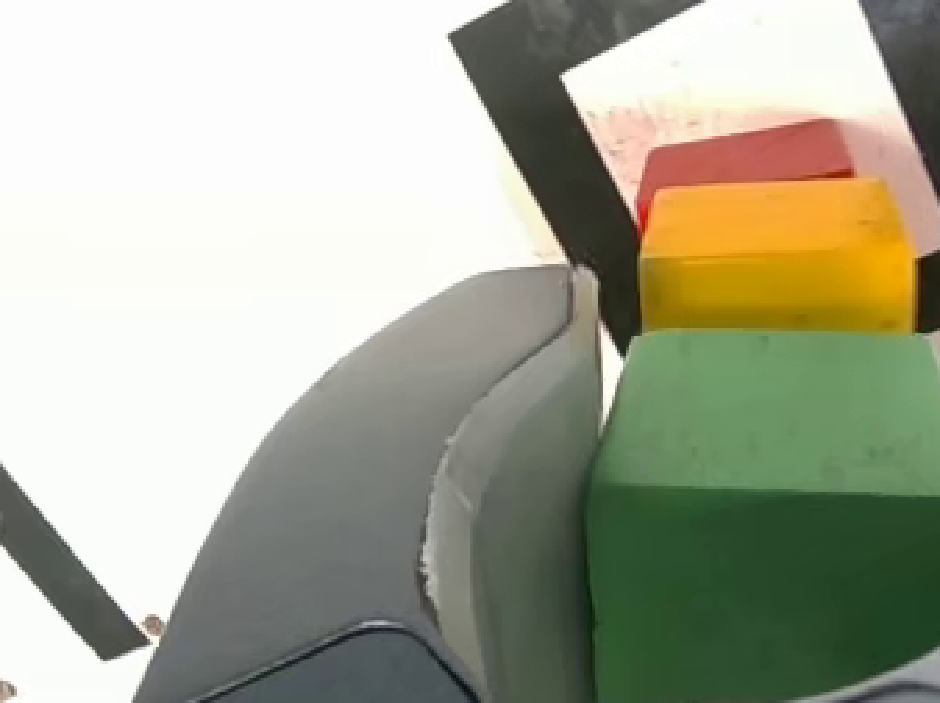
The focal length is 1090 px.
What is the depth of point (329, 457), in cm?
8.9
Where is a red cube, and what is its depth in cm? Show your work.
Location: (741, 159)
Opposite edges: (637, 196), (843, 136)
Size in the image = √((843 - 637)² + (196 - 136)²) = 215 px
Physical size ≈ 4.4 cm
Distance from the camera = focal length × physical size / size in the image = 1090 × 4.4 / 215 = 22.3 cm
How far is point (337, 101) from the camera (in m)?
0.240
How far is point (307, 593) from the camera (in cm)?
7.7
